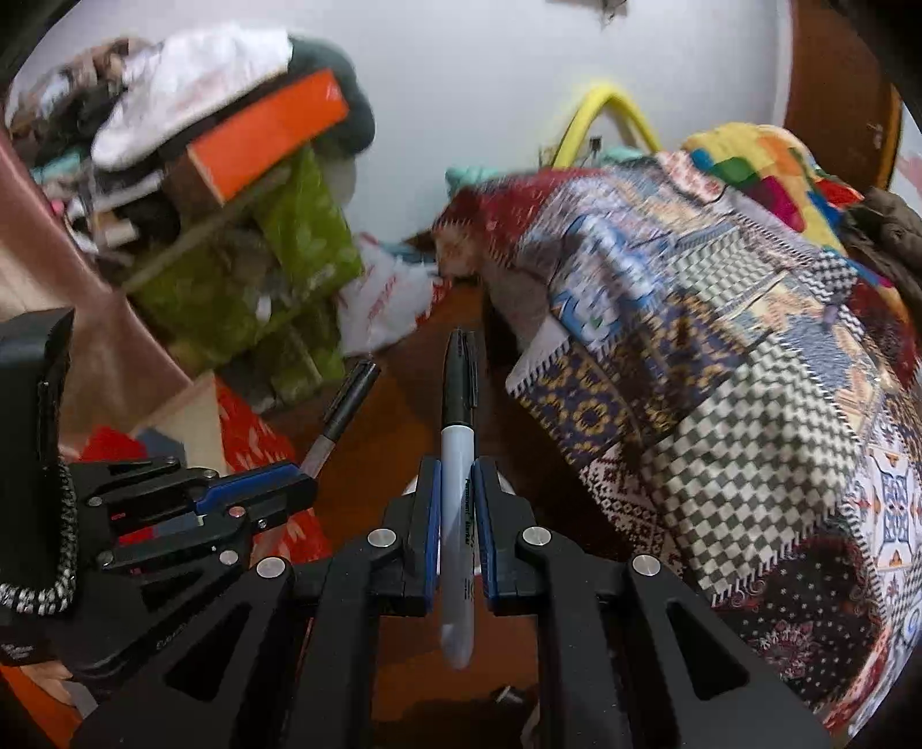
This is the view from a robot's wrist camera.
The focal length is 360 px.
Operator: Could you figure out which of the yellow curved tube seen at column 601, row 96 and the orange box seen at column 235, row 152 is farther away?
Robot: It's the yellow curved tube.
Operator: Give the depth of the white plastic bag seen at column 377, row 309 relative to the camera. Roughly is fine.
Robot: Around 903 mm.
